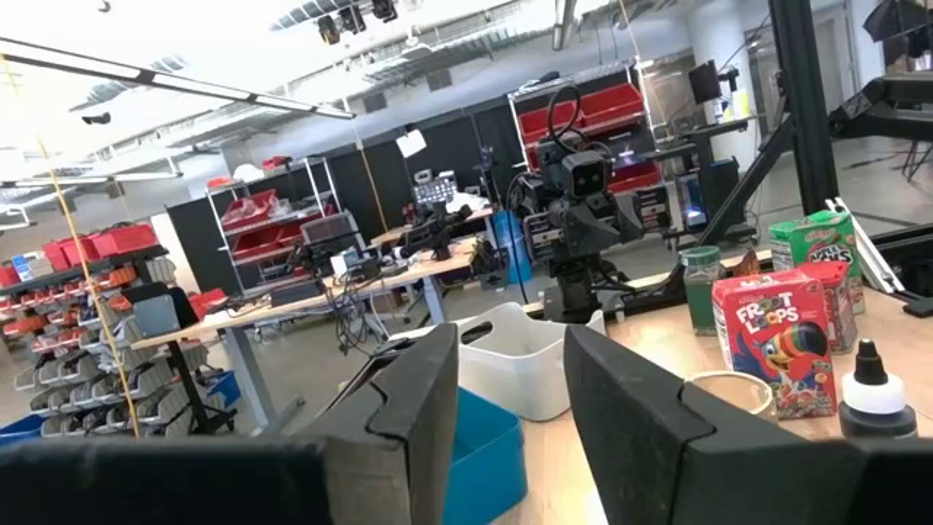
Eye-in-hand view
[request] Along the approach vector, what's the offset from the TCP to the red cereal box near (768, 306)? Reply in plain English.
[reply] That'd be 0.269 m.
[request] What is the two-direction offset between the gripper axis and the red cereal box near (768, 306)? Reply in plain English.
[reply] Move 0.243 m right and 0.113 m down.
